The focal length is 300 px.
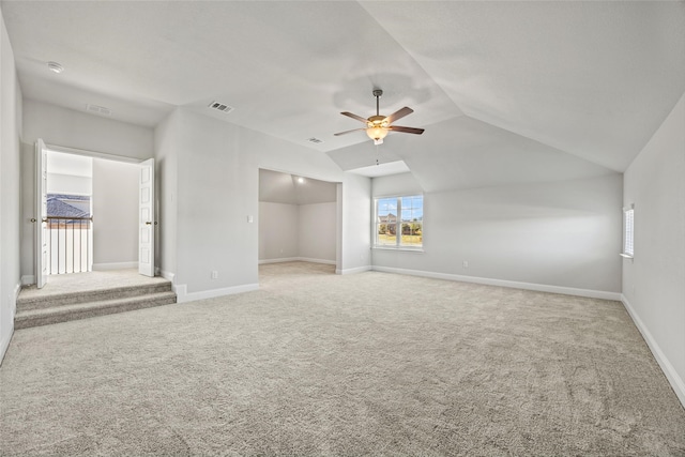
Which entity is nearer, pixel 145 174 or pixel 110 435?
pixel 110 435

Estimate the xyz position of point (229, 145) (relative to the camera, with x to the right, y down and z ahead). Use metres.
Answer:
(-2.01, -1.48, 5.32)

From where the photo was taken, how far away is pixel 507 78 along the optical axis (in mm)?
2807

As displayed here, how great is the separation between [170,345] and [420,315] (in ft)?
10.0

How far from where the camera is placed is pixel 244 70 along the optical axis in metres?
3.50

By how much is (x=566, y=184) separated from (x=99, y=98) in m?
7.84

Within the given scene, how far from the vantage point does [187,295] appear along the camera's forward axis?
188 inches

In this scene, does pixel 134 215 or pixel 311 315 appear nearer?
pixel 311 315

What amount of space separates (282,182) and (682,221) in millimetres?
8609

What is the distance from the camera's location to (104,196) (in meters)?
6.25

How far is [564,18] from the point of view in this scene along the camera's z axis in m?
1.77

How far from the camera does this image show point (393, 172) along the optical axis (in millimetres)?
8023

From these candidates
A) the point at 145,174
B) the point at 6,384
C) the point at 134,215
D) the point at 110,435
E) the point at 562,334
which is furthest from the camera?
the point at 134,215

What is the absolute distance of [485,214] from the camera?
652 centimetres

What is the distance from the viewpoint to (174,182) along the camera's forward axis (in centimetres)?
477

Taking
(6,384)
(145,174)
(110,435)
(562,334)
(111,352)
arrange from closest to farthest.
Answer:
(110,435) < (6,384) < (111,352) < (562,334) < (145,174)

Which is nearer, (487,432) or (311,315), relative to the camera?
(487,432)

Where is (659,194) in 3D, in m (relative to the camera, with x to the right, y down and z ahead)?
(3.04, -0.33, 2.87)

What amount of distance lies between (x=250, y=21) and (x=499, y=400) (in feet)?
12.0

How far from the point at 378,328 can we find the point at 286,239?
25.0 ft

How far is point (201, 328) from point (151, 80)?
3169 millimetres

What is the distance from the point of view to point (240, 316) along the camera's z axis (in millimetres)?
4074

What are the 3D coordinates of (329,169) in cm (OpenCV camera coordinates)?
(-33, -144, 730)
